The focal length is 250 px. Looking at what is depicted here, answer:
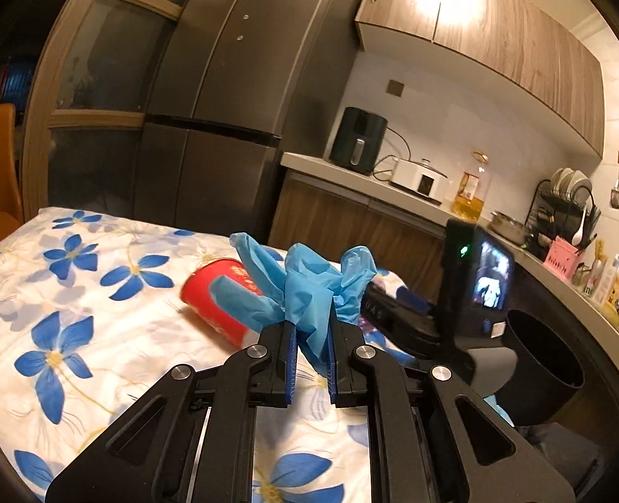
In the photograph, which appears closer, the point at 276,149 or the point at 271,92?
the point at 271,92

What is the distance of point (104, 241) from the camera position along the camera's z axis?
0.273 m

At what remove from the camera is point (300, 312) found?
0.324 feet

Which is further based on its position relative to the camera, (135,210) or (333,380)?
(135,210)

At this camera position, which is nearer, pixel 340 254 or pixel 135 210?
pixel 340 254

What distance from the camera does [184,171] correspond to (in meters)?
0.836

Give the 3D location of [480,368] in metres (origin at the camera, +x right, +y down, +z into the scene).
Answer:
(0.092, 0.064, 0.099)

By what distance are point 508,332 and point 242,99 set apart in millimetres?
873

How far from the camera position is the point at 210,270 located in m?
0.225

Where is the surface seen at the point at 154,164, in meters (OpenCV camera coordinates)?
(-0.676, -0.372, 0.877)

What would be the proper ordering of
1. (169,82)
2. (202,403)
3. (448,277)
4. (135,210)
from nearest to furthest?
(202,403) → (448,277) → (169,82) → (135,210)

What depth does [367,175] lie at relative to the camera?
109.2cm

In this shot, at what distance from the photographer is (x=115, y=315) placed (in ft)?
0.601

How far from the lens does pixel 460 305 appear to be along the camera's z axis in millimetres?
128

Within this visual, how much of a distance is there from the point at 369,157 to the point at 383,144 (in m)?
0.247

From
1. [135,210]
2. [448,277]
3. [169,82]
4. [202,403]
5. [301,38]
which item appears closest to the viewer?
[202,403]

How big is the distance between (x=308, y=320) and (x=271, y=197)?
0.841 m

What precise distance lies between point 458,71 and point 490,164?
556mm

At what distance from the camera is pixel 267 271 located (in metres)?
0.123

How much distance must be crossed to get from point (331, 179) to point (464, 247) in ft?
2.346

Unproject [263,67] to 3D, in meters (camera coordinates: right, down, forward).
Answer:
(-0.153, -0.596, 0.633)

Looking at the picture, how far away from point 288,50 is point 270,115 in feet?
0.782

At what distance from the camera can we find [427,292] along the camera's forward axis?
33.40 inches
